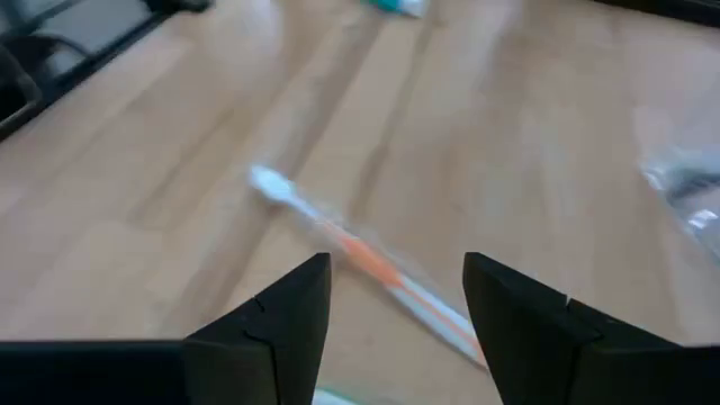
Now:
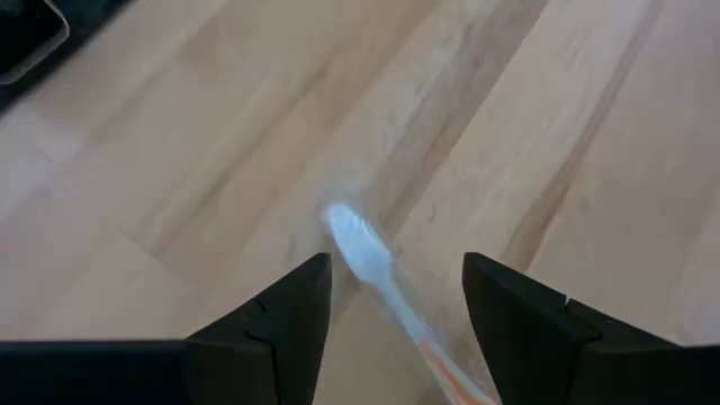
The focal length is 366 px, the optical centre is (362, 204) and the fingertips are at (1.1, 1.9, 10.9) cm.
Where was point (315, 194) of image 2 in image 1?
[242, 168]
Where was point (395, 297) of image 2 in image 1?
[301, 205]
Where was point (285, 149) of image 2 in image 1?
[215, 151]
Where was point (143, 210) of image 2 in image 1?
[117, 202]
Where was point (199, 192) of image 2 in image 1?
[158, 183]
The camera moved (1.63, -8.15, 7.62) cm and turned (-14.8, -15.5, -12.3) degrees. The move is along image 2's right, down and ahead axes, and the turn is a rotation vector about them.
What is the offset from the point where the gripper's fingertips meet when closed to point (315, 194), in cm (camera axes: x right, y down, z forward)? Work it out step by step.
Same point in image 1: (242, 168)
Lens distortion: small
Without the rotation = (242, 168) rotated by (14.8, 15.5, 12.3) degrees = (361, 57)
Disparity in y = 57 - 194 = -137 px
Pixels from centre = 57 - 204 = -147 px
Depth = (focal length * move down - pixels from centre * move ahead) / disparity = (366 * (-8.15) - (-147) * 7.62) / (-137) = (-2982.9 - (-1120.14)) / (-137) = -1862.76 / (-137) = 13.6 cm
Right of the camera = (x - centre x) * depth / focal length = (315 - 362) * 13.6 / 366 = -1.7 cm
Down from the camera = (y - centre y) * depth / focal length = (194 - 204) * 13.6 / 366 = -0.4 cm
From the fingertips = (right, down, depth) - fingertips = (-1.7, -0.4, 13.6) - (1.1, 1.9, 10.9) = (-2.8, -2.3, 2.7) cm
Would closing now pinch that exact spot? no
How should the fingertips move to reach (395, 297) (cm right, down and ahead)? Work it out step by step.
Same point in image 1: (301, 205)
Lens distortion: small
Without the rotation = (301, 205) rotated by (14.8, 15.5, 12.3) degrees = (412, 106)
Disparity in y = 106 - 297 = -191 px
Pixels from centre = 106 - 204 = -98 px
Depth = (focal length * move down - pixels from centre * move ahead) / disparity = (366 * (-8.15) - (-98) * 7.62) / (-191) = (-2982.9 - (-746.76)) / (-191) = -2236.14 / (-191) = 11.7 cm
Right of the camera = (x - centre x) * depth / focal length = (395 - 362) * 11.7 / 366 = 1.1 cm
Down from the camera = (y - centre y) * depth / focal length = (297 - 204) * 11.7 / 366 = 3.0 cm
From the fingertips = (right, down, depth) - fingertips = (1.1, 3.0, 11.7) - (1.1, 1.9, 10.9) = (0.0, 1.1, 0.8) cm
Would closing now pinch that exact spot? maybe
